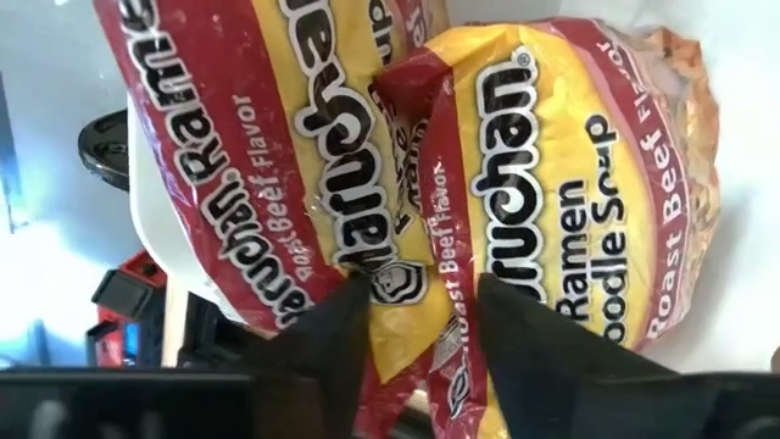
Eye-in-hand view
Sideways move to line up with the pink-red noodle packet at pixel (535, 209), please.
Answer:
Right by 24 millimeters
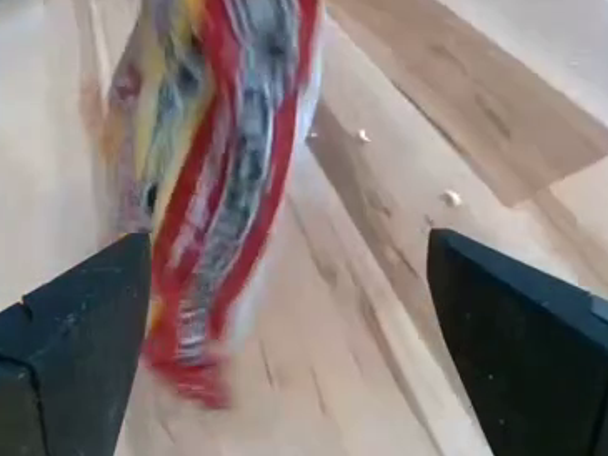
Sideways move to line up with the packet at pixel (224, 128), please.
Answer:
Left by 15 millimeters
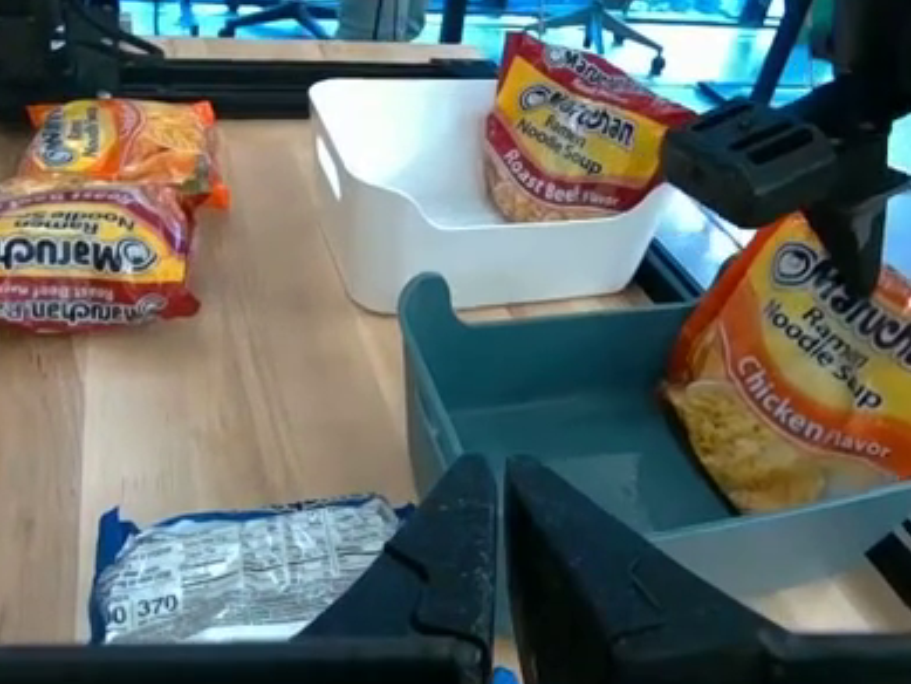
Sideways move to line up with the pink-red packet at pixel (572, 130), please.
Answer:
Right by 69 millimeters
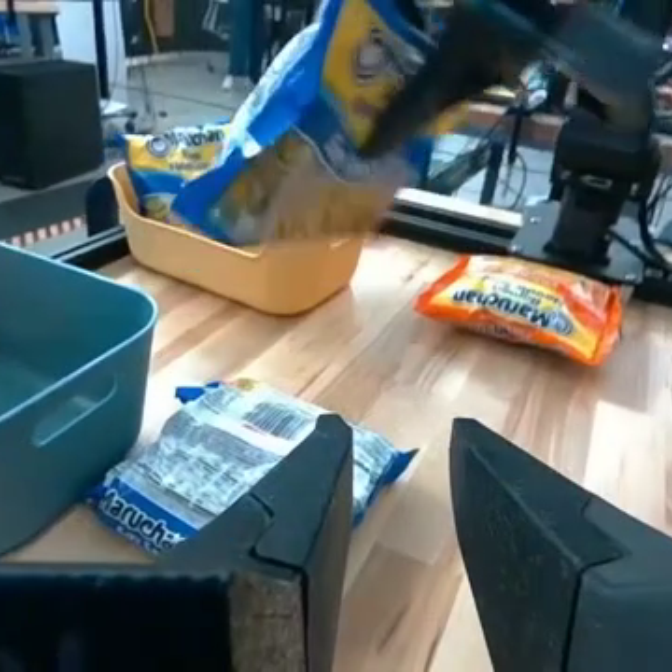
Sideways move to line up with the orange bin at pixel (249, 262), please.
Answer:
Left by 89 millimeters
